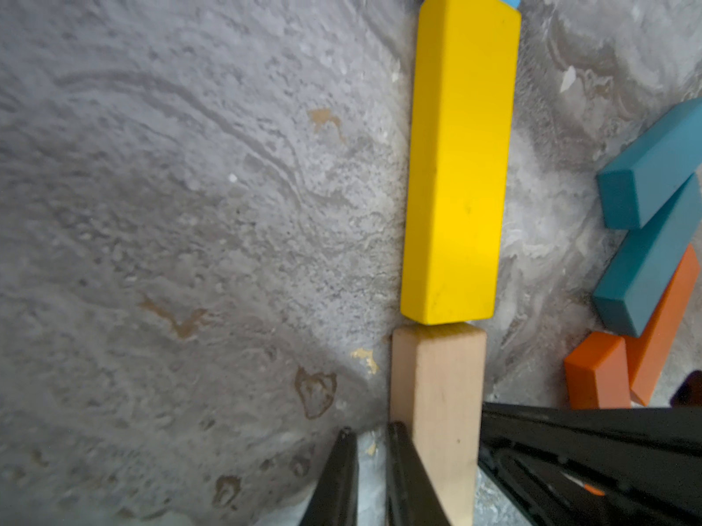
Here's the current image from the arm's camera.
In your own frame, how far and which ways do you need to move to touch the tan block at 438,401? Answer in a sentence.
It needs 0.8 inches right, 0.5 inches up and 0.0 inches forward.

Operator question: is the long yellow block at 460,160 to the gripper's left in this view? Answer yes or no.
No

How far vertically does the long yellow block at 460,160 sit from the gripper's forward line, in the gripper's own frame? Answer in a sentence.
That's 3.0 inches up, gripper frame.

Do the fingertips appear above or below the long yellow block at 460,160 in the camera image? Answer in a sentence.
In the camera image, the fingertips are below the long yellow block at 460,160.

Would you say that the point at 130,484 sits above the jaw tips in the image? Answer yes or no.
No.

